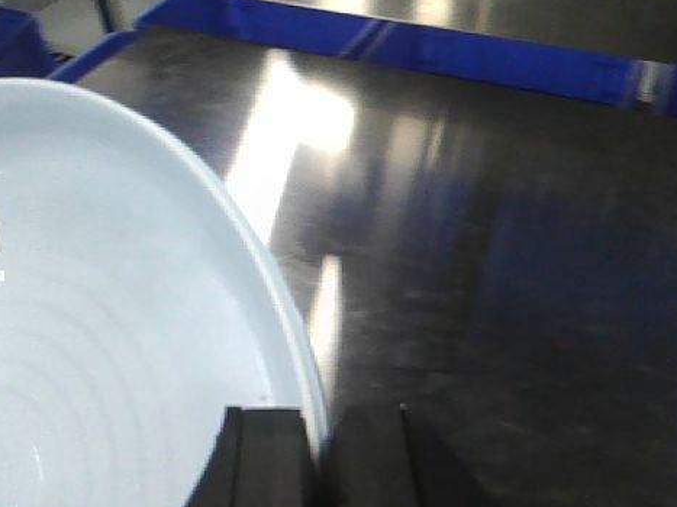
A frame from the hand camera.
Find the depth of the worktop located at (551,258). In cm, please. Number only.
50
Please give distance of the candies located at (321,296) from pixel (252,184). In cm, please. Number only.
Can't see any candies.
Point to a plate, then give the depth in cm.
(31,375), 16 centimeters
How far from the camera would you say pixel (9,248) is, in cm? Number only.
17
